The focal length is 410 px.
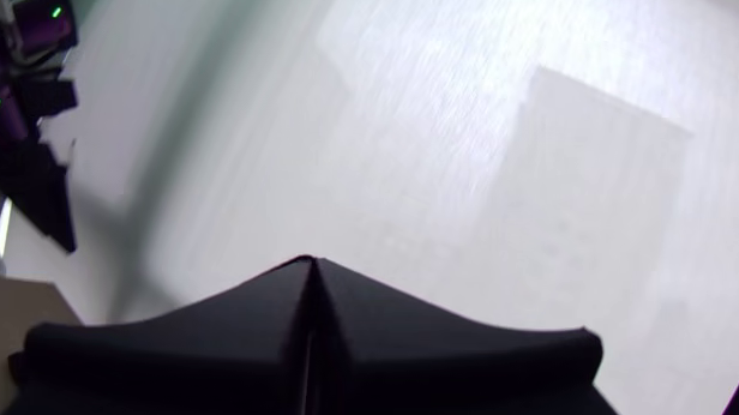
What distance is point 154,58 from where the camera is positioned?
759 millimetres

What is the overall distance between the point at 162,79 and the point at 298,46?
0.315 m

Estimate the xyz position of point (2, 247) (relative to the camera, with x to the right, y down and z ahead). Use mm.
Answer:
(-1047, 156, 842)

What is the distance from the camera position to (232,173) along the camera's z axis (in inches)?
26.07

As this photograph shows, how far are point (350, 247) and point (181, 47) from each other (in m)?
0.544

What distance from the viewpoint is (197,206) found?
67.5cm

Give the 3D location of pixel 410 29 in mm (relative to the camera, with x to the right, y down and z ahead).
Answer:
(71, -277, 606)

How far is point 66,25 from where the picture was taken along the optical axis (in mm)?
235

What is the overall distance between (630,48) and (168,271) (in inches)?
33.59

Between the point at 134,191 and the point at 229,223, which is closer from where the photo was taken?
the point at 229,223

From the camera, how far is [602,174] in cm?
49.6

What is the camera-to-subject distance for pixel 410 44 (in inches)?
23.70

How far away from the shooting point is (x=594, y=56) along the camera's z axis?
51.5 cm

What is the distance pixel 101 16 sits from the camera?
850 mm

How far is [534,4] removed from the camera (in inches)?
21.64

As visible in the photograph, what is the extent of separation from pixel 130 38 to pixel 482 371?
103.1 centimetres

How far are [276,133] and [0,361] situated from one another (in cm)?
57.6

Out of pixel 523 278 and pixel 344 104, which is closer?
pixel 523 278

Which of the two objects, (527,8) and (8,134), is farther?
(527,8)

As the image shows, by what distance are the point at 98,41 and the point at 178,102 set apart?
409 millimetres

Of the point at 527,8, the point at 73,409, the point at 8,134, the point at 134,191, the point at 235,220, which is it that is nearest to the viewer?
the point at 73,409

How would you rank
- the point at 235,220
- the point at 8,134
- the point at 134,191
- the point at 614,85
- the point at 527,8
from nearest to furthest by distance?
the point at 8,134, the point at 614,85, the point at 527,8, the point at 235,220, the point at 134,191

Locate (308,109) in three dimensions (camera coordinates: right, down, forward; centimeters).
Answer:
(-9.5, -15.5, 63.8)
